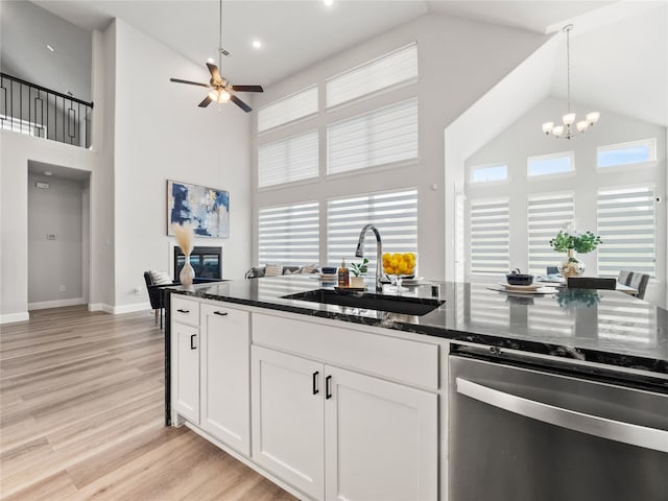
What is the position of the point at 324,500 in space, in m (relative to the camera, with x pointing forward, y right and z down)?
(1.16, -0.04, 0.94)

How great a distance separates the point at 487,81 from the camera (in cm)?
469

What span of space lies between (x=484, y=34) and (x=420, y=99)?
122cm

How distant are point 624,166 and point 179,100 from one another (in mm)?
8474

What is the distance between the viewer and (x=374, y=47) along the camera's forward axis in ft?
19.1

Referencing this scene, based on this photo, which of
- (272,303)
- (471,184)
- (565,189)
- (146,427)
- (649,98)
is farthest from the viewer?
(471,184)

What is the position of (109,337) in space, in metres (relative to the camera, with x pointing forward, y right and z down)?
(3.80, -2.77, 1.07)

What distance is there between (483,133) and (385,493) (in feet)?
21.3

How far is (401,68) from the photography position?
18.4 feet

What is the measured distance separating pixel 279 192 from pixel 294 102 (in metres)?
2.08

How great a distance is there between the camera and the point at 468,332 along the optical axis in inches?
31.9

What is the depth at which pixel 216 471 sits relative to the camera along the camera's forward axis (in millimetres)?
1499

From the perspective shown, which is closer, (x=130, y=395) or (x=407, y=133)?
(x=130, y=395)

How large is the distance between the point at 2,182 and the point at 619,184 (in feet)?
32.8

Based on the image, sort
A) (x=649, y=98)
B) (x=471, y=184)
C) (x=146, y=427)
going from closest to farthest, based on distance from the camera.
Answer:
(x=146, y=427) < (x=649, y=98) < (x=471, y=184)

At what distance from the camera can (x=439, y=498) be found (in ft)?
2.97

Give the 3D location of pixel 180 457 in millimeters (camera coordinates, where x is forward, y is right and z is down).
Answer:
(1591, -794, 1068)

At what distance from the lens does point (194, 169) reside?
662 centimetres

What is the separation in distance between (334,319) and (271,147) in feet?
23.4

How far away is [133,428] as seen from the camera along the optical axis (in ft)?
6.07

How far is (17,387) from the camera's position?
2.40 meters

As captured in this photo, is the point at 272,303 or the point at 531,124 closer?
the point at 272,303
